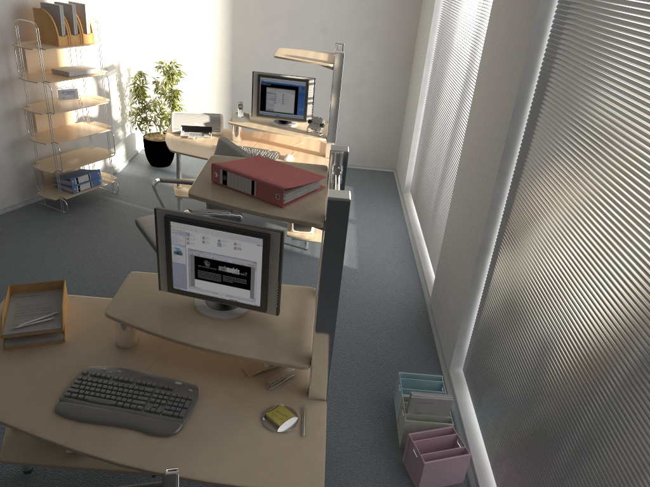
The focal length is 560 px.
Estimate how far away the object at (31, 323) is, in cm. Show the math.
Edge pixels: (12, 328), (54, 316)
Actual span ~ 17.6 cm
Span in the image = sqrt((54 - 12)**2 + (328 - 316)**2) = 44 px
Distance from the camera = focal length * actual span / span in the image = 560 * 17.6 / 44 = 224.0 cm
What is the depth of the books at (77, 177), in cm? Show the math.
Edge pixels: (60, 182), (100, 171)
Actual span ~ 37.7 cm
Span in the image = sqrt((100 - 60)**2 + (182 - 171)**2) = 41 px
Distance from the camera = focal length * actual span / span in the image = 560 * 37.7 / 41 = 514.9 cm
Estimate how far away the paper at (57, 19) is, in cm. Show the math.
Edge pixels: (42, 2), (64, 35)
Actual span ~ 32.1 cm
Span in the image = sqrt((64 - 42)**2 + (35 - 2)**2) = 40 px
Distance from the camera = focal length * actual span / span in the image = 560 * 32.1 / 40 = 449.4 cm
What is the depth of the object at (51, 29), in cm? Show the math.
Edge pixels: (33, 7), (64, 46)
Actual span ~ 39.7 cm
Span in the image = sqrt((64 - 33)**2 + (46 - 7)**2) = 50 px
Distance from the camera = focal length * actual span / span in the image = 560 * 39.7 / 50 = 444.6 cm
